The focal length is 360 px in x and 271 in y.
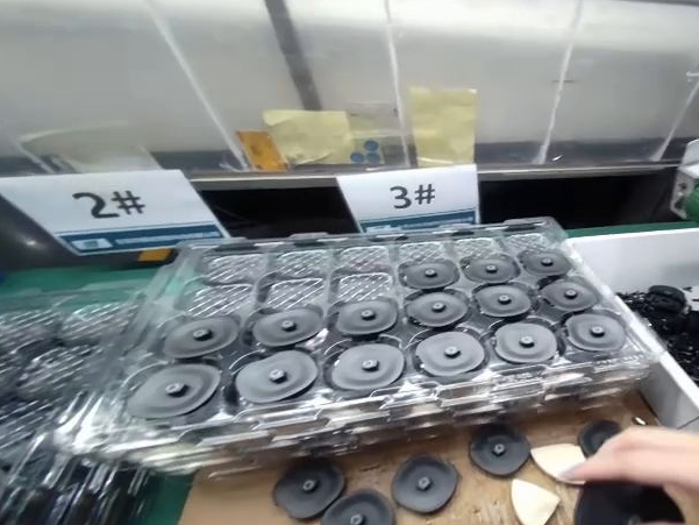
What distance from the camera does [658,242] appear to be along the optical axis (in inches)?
19.20

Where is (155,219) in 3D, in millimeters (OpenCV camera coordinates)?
(-261, -76, 703)

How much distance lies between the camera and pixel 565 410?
0.360 meters

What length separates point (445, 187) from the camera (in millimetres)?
604

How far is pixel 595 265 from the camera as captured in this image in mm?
499

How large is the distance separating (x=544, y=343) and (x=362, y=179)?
44.0 cm

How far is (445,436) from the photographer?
1.192 feet

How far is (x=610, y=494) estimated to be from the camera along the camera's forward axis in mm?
138

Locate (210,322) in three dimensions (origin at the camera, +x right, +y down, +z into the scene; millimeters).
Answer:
(-127, 82, 428)

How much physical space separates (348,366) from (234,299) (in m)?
0.194

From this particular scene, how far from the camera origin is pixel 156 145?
0.611 m

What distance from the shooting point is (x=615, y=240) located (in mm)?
500

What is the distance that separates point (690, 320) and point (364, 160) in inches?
23.06

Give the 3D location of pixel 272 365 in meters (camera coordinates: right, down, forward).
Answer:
(-0.063, 0.120, 0.352)

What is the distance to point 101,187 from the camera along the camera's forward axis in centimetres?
67.4

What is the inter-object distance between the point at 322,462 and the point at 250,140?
531 mm

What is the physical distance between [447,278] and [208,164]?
39.5 centimetres
